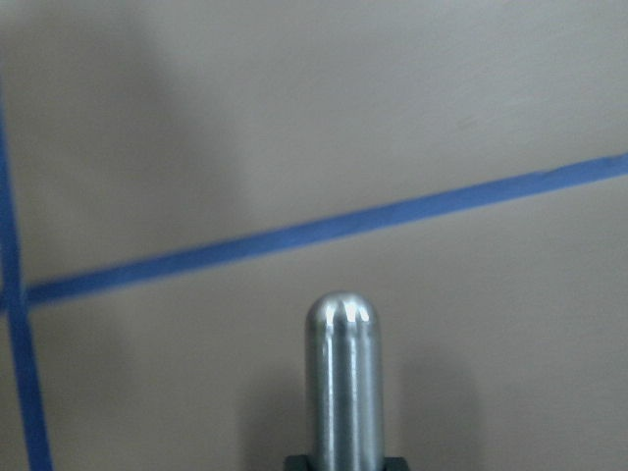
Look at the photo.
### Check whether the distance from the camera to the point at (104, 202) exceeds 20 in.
No

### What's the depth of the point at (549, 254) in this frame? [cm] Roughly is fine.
It's roughly 20 cm from the lens.

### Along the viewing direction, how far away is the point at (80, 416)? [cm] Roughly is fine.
19 cm or so.

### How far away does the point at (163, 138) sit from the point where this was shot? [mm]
202 mm or so.

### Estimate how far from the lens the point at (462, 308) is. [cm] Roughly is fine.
The point at (462, 308) sits about 19 cm away.

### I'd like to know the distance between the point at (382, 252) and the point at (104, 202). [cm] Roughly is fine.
approx 12 cm

